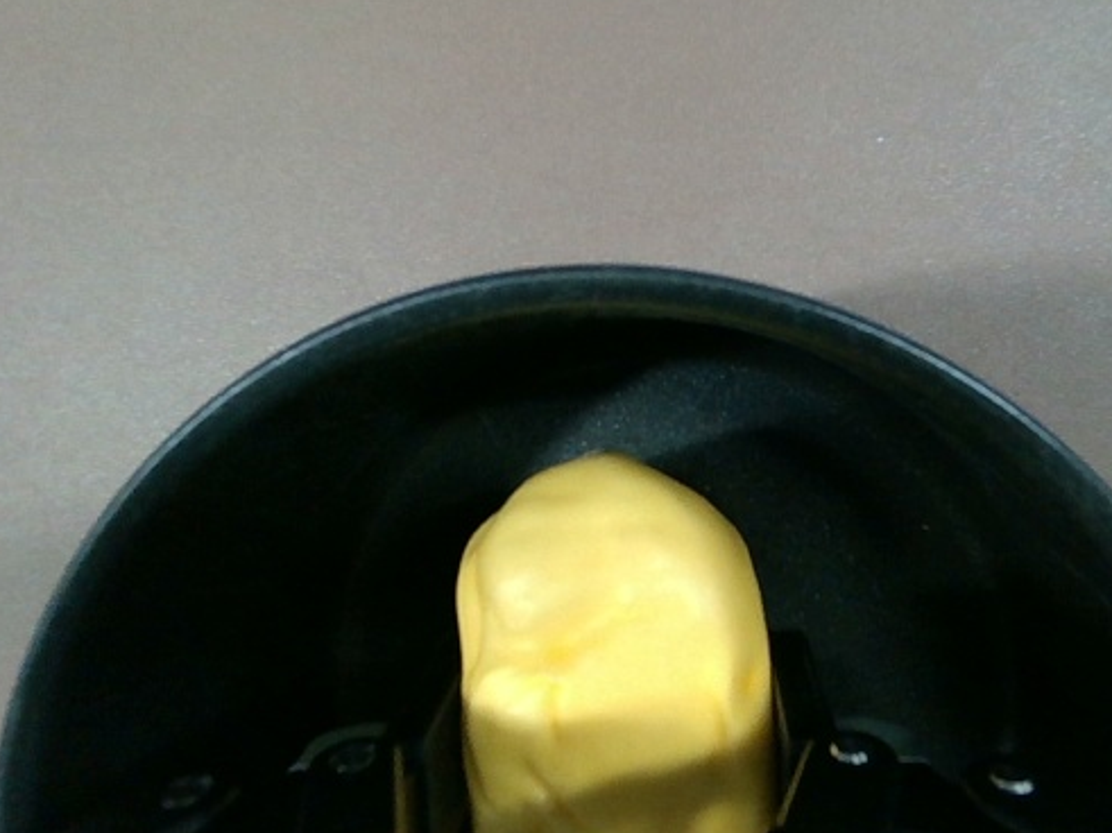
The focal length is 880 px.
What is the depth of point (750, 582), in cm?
13.5
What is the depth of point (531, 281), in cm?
10.8
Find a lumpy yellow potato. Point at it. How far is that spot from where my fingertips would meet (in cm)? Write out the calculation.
Where the fingertips would meet: pixel (624, 673), depth ≈ 16.4 cm
Lumpy yellow potato: pixel (610, 610), depth ≈ 12.5 cm
Forward = object depth − fingertip depth = 12.5 − 16.4 = -3.9 cm
Right of the fingertips ≈ 0.1 cm
Down from the fingertips ≈ -2.3 cm
Total distance = √(forward² + right² + down²) = √((-3.9)² + 0.1² + (-2.3)²) = 4.5 cm
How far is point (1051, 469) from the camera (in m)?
0.11
